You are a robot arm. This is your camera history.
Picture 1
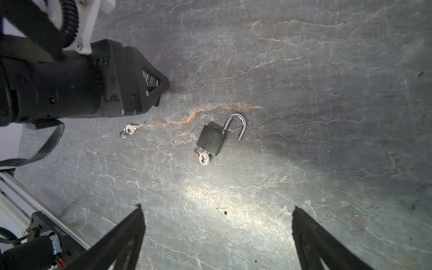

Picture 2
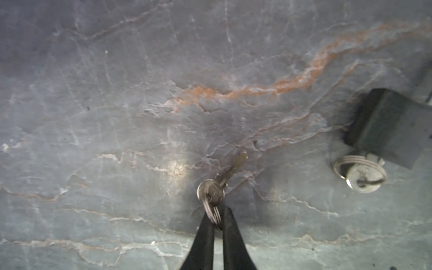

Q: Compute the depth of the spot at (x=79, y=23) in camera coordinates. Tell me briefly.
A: 3.2 inches or so.
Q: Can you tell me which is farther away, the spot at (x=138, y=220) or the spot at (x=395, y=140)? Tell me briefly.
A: Looks like the spot at (x=138, y=220).
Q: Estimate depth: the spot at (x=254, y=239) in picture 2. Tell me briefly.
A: Depth: 3.9 inches.
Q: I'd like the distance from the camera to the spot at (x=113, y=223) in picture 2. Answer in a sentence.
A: I'd estimate 4.1 inches.
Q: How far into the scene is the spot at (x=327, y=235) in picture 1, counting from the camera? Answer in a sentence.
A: The depth is 2.7 inches.
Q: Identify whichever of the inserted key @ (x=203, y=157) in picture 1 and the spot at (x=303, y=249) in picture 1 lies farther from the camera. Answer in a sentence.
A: It's the inserted key @ (x=203, y=157) in picture 1.
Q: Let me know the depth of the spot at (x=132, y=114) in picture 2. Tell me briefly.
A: Roughly 3.5 inches from the viewpoint.
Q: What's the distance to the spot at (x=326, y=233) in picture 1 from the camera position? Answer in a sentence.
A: I'd estimate 2.7 inches.
